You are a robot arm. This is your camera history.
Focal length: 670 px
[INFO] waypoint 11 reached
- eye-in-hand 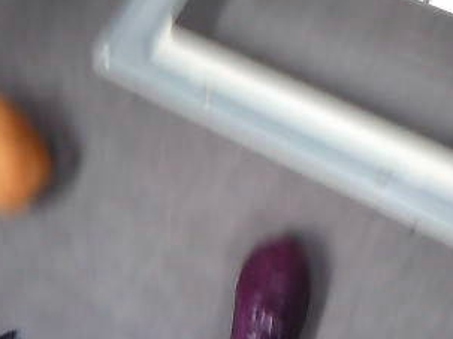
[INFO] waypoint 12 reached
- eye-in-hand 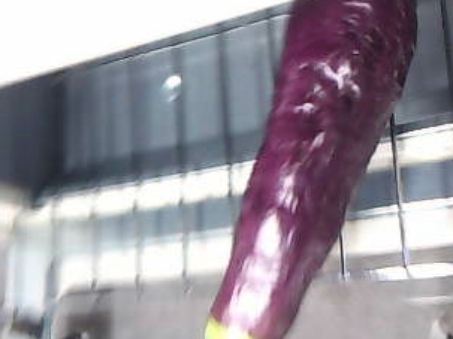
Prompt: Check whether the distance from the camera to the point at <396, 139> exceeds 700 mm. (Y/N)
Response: N

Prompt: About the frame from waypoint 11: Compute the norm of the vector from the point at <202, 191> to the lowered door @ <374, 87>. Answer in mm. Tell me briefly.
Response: Roughly 134 mm.

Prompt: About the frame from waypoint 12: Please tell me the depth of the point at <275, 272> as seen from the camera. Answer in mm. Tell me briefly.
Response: Around 225 mm.

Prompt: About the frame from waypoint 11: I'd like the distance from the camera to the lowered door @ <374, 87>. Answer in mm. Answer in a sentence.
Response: The camera is 443 mm from the lowered door @ <374, 87>.

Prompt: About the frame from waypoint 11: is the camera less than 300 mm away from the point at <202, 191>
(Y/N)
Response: N

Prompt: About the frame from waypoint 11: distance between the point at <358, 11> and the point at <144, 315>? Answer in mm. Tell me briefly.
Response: Estimated: 250 mm.

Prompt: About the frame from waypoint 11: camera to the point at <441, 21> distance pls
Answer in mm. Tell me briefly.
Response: Roughly 443 mm.

